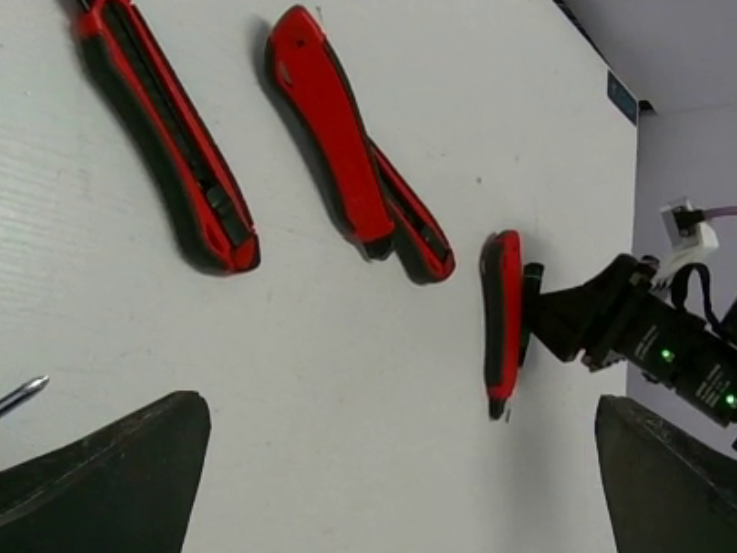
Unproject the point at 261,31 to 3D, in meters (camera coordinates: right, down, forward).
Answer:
(-0.059, -0.136, 0.418)

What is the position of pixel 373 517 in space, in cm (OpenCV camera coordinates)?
(0.3, 16.5, 47.9)

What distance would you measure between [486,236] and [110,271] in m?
0.346

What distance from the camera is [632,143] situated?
35.47 inches

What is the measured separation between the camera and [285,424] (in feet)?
1.378

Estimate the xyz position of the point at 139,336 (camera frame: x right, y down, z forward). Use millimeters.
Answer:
(-109, 29, 349)

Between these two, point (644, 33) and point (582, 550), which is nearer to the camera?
point (582, 550)

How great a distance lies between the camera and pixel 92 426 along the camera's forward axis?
32.9cm

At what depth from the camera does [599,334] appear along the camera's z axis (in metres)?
0.569

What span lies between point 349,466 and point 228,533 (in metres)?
0.101

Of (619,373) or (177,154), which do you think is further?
(619,373)

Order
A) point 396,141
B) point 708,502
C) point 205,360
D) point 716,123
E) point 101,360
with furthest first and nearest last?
1. point 716,123
2. point 396,141
3. point 205,360
4. point 101,360
5. point 708,502

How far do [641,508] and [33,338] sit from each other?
271 millimetres

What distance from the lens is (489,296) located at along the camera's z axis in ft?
1.969

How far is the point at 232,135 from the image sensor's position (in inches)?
15.67

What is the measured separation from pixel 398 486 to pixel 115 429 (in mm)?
406

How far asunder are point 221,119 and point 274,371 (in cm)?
14.1

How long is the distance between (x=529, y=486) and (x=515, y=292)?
0.636ft

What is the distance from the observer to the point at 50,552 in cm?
9.1

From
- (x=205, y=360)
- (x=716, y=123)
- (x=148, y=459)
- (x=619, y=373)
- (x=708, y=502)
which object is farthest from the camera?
(x=716, y=123)

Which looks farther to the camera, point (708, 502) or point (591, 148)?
point (591, 148)

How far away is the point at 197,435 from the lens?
147mm

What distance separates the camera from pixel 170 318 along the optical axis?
36.4 cm
